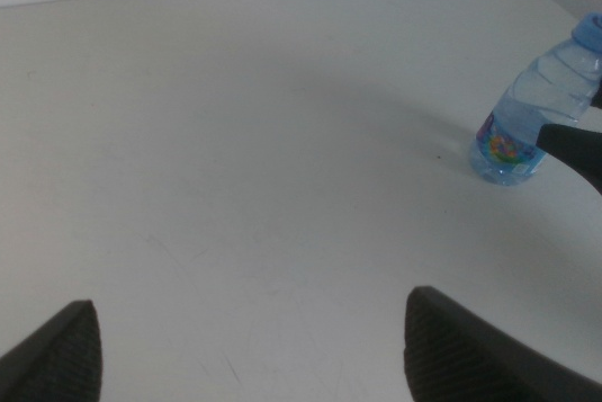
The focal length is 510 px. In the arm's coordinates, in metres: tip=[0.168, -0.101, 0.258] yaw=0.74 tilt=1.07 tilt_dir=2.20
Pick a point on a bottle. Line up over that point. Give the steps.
Bottle: pixel (550, 92)
Going straight down, the gripper lands: below the image
Offset right in the image ≈ 0.267 m
Offset up in the image ≈ 0.268 m
Image right, in the arm's axes = (cos(yaw), sin(yaw)) = (cos(0.74), sin(0.74)) = (0.738, 0.674)
Image up, in the arm's axes = (-sin(yaw), cos(yaw)) = (-0.674, 0.738)
Move = offset right * image right + offset up * image up = 0.267 * (0.738, 0.674) + 0.268 * (-0.674, 0.738) = (0.016, 0.378) m
Goal = tip + move = (0.168, -0.101) + (0.016, 0.378) = (0.184, 0.277) m
Distance to move = sqrt(0.016^2 + 0.378^2) = 0.378 m
Lined up already (within 0.02 m)? 0.378 >= 0.02, so no
